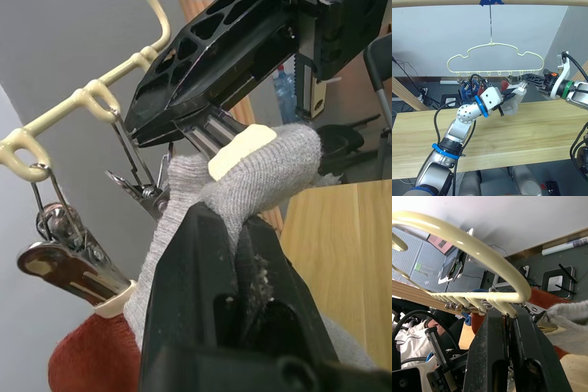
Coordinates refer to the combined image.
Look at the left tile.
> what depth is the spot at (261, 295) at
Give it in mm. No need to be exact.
64 millimeters
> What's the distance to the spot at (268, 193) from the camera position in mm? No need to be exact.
85 millimeters
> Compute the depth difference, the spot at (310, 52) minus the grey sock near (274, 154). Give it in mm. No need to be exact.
42 millimeters
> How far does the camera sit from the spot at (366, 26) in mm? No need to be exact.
124 millimeters
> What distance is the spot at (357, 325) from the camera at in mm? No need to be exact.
325 millimeters
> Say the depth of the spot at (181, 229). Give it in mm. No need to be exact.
77 millimeters
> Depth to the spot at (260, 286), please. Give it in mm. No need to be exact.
65 millimeters
